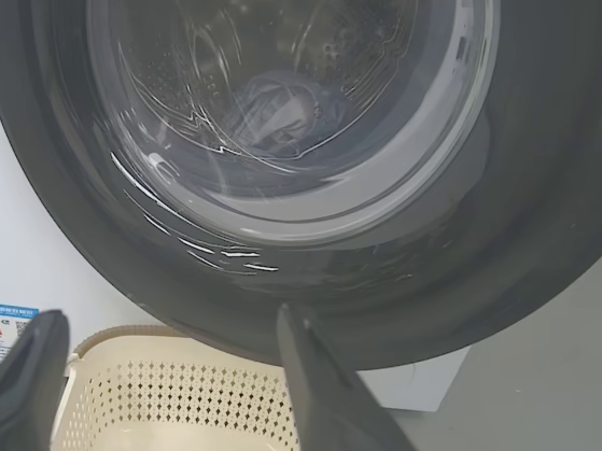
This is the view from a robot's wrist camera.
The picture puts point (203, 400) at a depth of 60 cm.
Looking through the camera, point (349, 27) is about 47 cm away.
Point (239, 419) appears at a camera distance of 61 cm.
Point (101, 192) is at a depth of 45 cm.
